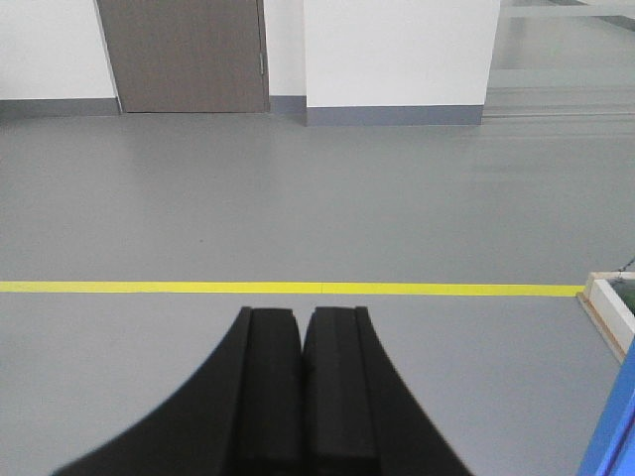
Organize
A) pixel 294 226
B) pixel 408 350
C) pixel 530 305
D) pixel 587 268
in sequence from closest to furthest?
1. pixel 408 350
2. pixel 530 305
3. pixel 587 268
4. pixel 294 226

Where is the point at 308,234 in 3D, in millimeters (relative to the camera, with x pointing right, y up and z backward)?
(14, -67, -1796)

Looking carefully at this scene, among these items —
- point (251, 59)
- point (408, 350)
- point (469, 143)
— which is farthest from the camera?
point (251, 59)

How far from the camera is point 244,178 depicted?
86.98 inches

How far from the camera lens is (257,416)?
95 millimetres

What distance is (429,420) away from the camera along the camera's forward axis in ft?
0.330

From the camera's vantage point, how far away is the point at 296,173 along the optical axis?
7.374 ft

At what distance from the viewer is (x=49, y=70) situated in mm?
2940

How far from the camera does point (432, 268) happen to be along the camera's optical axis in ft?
5.223

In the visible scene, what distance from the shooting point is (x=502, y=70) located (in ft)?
8.690

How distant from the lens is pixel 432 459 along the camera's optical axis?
8.4cm

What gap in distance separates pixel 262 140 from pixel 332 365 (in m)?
2.547

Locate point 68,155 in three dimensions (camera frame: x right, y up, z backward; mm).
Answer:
(-1200, 312, -2529)

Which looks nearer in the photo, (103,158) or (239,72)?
(103,158)

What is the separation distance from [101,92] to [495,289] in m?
2.532

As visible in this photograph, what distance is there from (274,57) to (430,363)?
2.086 meters

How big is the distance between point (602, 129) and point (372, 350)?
2885mm

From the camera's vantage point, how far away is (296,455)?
87 millimetres

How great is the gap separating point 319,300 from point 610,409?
925mm

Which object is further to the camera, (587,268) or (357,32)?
(357,32)

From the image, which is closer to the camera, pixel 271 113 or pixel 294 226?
pixel 294 226

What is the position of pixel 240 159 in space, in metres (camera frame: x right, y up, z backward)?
(-0.310, 0.279, -2.399)

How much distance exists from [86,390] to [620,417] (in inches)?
44.90
